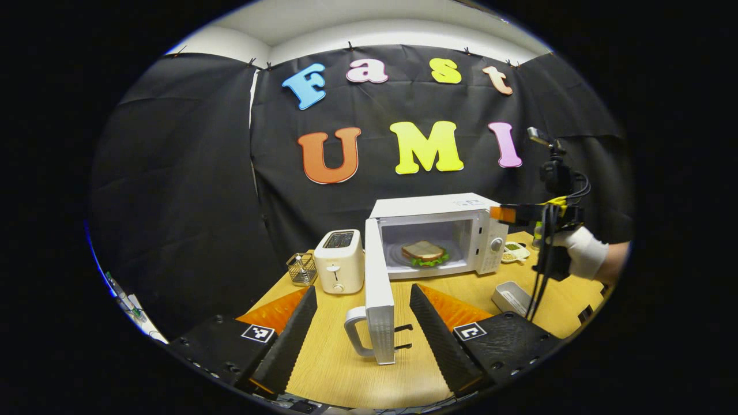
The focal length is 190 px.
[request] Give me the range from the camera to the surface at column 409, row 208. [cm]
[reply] 51 centimetres
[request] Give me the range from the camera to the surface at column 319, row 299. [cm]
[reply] 46 centimetres
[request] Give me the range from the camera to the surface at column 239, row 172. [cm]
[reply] 68 centimetres
